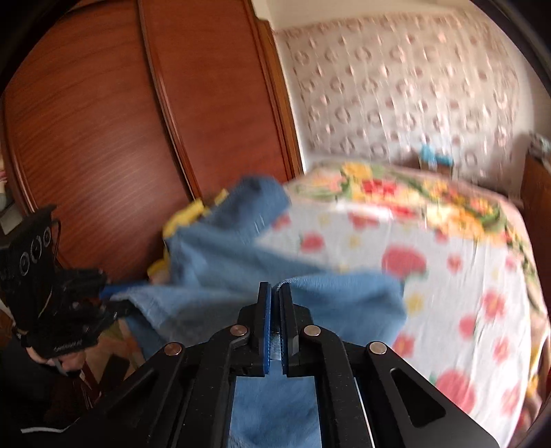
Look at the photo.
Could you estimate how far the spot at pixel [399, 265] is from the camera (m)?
0.344 metres
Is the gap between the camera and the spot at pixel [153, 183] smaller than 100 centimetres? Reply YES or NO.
YES
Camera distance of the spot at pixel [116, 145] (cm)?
60.0 centimetres
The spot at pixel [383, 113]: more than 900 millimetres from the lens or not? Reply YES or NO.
YES
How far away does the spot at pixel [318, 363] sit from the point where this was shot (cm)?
6.5 centimetres
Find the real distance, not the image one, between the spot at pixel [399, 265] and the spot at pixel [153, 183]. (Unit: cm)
88.3 centimetres
